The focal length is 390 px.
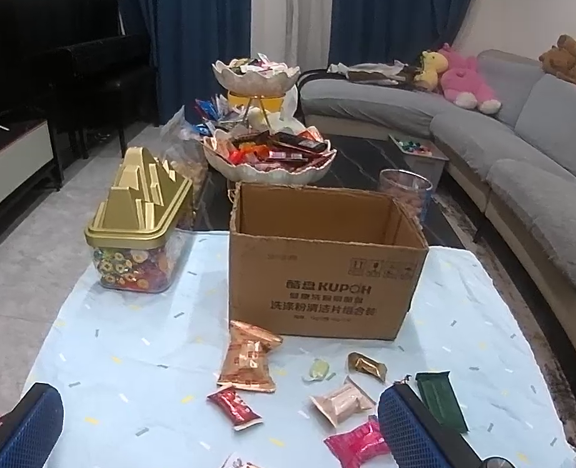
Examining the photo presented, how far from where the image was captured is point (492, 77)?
2.289 m

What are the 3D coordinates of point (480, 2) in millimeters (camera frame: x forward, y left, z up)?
(2431, -1637, 1889)

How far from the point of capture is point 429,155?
1.922 m

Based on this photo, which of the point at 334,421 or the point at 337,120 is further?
the point at 337,120

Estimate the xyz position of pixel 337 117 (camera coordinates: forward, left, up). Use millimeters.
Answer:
(2120, -297, 662)

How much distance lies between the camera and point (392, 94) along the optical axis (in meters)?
2.132

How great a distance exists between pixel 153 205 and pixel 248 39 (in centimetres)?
241.9

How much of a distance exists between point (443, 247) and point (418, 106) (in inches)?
63.42

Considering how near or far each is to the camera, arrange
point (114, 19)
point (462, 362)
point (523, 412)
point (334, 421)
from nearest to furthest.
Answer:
1. point (334, 421)
2. point (523, 412)
3. point (462, 362)
4. point (114, 19)

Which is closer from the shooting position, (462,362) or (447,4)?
(462,362)

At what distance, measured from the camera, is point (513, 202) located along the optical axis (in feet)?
4.081

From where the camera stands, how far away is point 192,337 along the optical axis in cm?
47.7

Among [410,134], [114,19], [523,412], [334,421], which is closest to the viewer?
[334,421]

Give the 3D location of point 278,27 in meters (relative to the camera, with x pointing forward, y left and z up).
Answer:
(2.482, 0.008, 1.486)

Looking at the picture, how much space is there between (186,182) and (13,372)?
751 millimetres

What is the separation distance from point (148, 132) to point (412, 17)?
2.179 metres

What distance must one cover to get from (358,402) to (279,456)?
0.107 meters

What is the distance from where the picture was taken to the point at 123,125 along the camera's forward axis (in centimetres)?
208.7

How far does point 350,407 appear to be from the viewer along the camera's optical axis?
0.388m

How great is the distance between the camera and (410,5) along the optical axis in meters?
2.462

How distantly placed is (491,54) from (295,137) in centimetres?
261.6

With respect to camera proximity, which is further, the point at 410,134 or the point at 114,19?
the point at 114,19

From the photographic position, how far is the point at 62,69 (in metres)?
1.469
